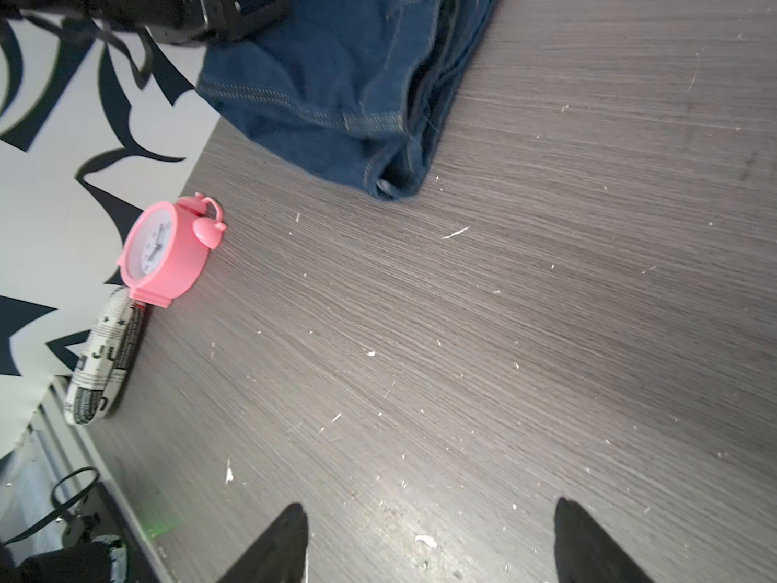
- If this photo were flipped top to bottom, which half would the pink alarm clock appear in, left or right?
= left
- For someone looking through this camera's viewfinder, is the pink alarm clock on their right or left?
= left
